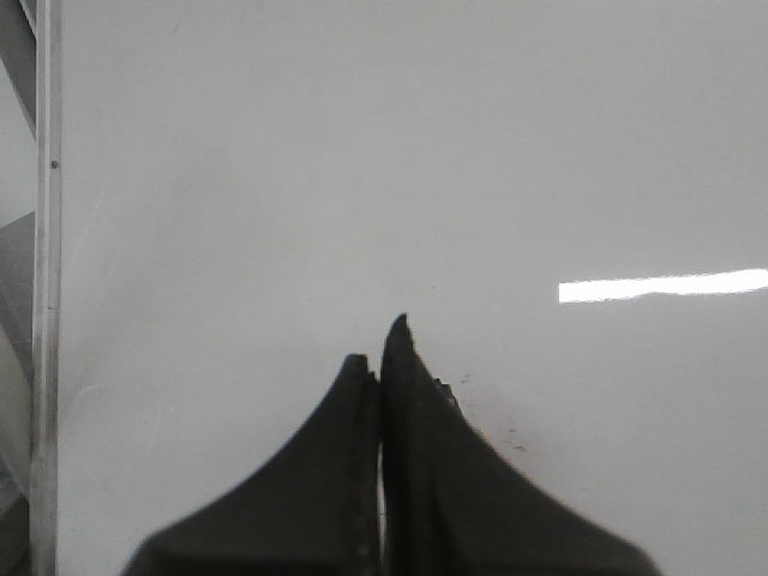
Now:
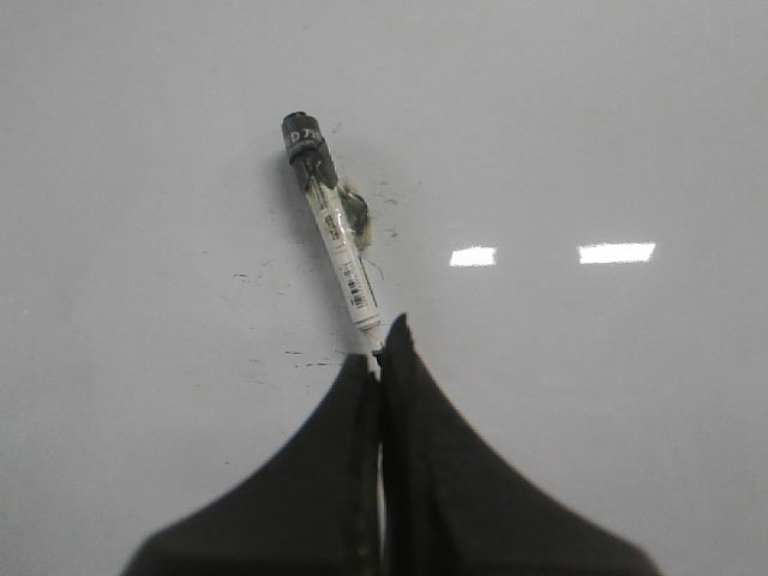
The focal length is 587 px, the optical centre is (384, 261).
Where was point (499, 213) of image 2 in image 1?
[628, 460]
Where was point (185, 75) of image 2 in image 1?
[333, 330]
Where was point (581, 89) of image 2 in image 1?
[702, 338]
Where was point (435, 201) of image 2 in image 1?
[563, 447]
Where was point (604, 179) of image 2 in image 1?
[732, 428]
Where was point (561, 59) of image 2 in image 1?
[679, 309]
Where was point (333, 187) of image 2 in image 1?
hidden
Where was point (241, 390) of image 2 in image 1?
out of view
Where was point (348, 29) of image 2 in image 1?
[472, 285]
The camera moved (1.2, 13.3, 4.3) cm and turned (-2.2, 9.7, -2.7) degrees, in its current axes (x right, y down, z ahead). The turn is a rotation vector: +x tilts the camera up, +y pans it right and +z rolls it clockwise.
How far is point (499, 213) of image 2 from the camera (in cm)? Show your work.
In image 1: (628, 460)
Lens distortion: small
Corrected for the turn = (628, 460) rotated by (2.2, -9.7, 2.7) degrees = (508, 434)
Parallax in y = 434 - 213 = 221 px
Pixels from centre = 434 - 261 = 173 px
Depth = (focal length * move down - pixels from centre * move ahead) / parallax = (587 * 13.3 - 173 * 4.3) / 221 = (7807.1 - 743.9) / 221 = 7063.2 / 221 = 32.0 cm
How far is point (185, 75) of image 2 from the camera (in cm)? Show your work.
In image 1: (333, 330)
Lens distortion: small
Corrected for the turn = (333, 330) rotated by (2.2, -9.7, 2.7) degrees = (228, 304)
Parallax in y = 304 - 75 = 229 px
Pixels from centre = 304 - 261 = 43 px
Depth = (focal length * move down - pixels from centre * move ahead) / parallax = (587 * 13.3 - 43 * 4.3) / 229 = (7807.1 - 184.9) / 229 = 7622.2 / 229 = 33.3 cm
